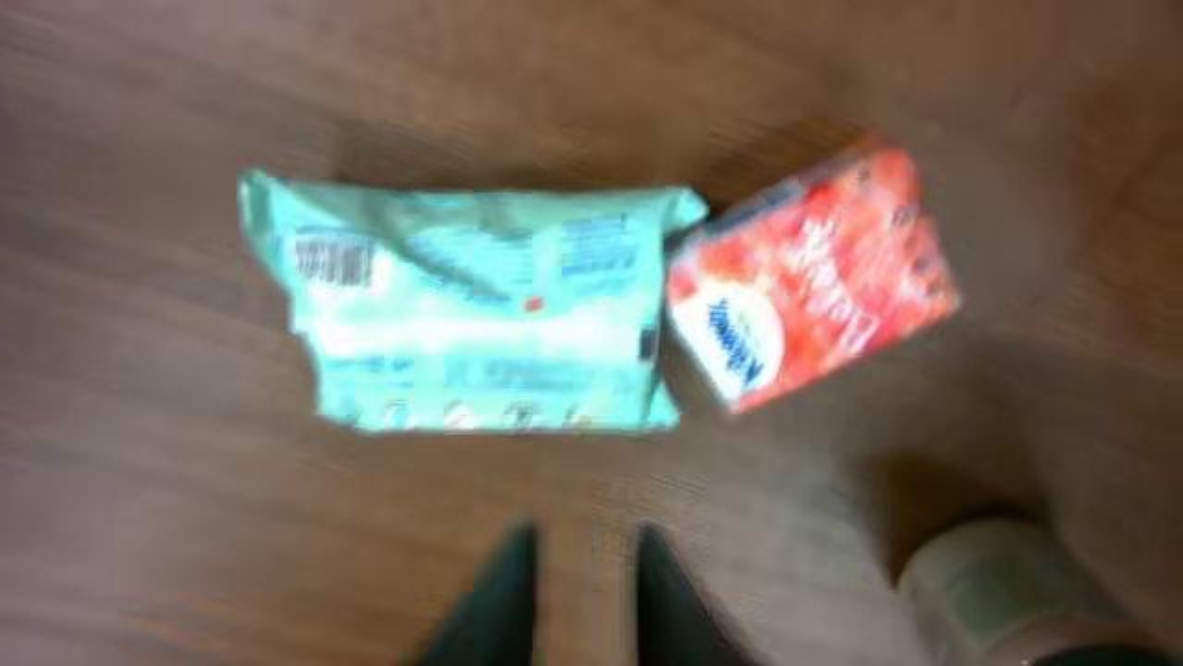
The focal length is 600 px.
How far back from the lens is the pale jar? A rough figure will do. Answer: ~208mm
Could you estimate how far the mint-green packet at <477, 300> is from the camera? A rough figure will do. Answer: ~161mm
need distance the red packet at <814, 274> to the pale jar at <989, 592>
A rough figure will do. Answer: ~140mm
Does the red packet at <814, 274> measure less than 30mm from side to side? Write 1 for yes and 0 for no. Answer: 0
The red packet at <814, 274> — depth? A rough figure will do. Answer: ~166mm
